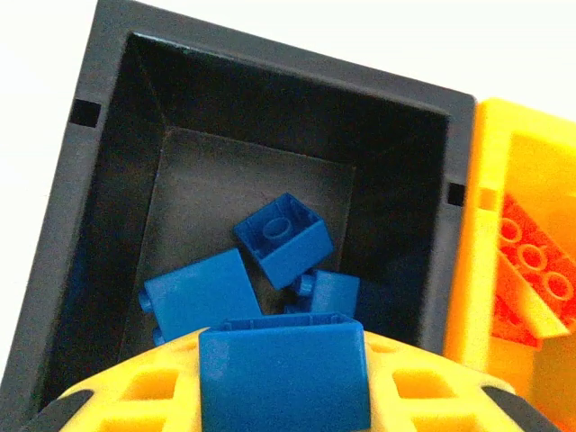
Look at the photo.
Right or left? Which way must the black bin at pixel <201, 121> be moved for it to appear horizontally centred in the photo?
right

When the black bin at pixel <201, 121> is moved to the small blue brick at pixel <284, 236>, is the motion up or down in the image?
down

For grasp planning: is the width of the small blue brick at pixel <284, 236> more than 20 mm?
yes

